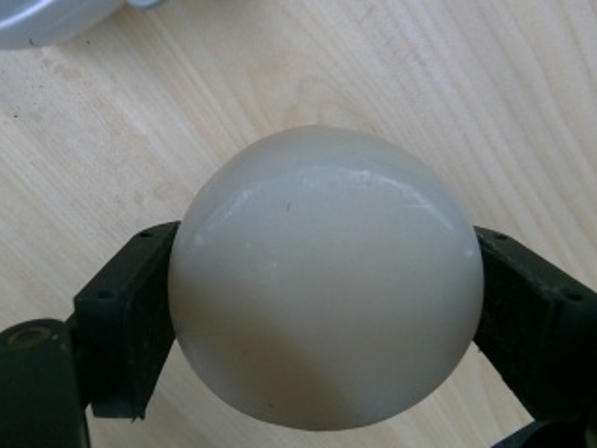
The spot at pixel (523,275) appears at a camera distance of 8 centimeters.
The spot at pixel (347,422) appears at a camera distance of 9 centimeters.
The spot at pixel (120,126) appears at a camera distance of 17 centimeters.
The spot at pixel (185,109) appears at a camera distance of 17 centimeters.
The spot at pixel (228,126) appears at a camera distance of 17 centimeters.
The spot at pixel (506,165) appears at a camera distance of 19 centimeters.
